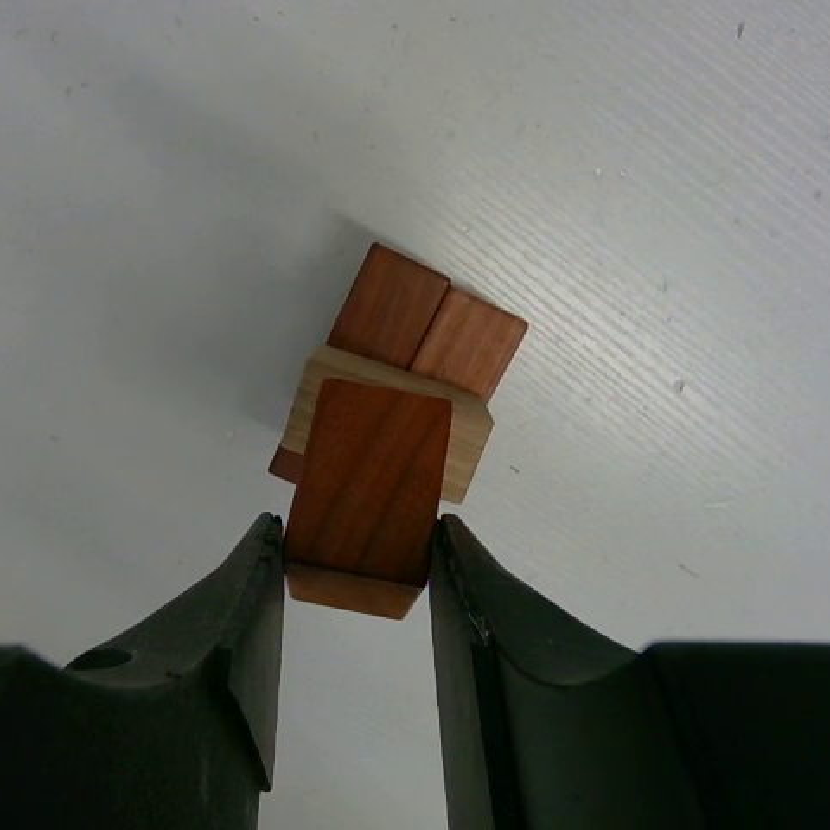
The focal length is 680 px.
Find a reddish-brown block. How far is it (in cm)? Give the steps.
Pixel: (467, 350)
Edge pixels: (451, 382), (490, 303)
Size in the image = √((490 - 451)² + (382 - 303)²) = 88 px
True size ≈ 2.9 cm
Distance from the camera = focal length · true size / size in the image = 680 · 2.9 / 88 = 22.4 cm
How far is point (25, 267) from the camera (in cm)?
27.0
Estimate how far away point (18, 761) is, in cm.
3.8
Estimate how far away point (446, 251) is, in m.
0.26
